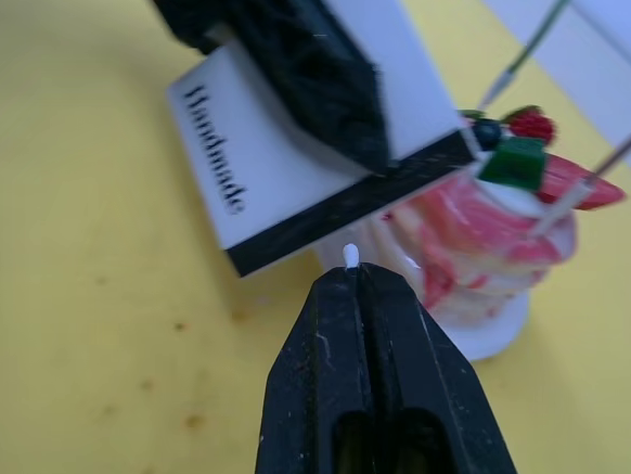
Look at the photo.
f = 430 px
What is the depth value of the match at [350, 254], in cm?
11.4

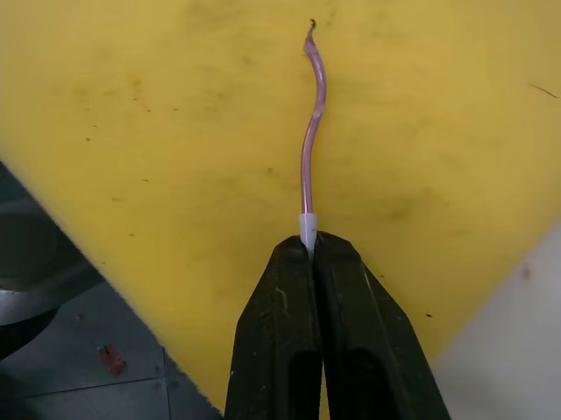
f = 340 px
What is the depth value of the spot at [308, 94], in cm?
11.1

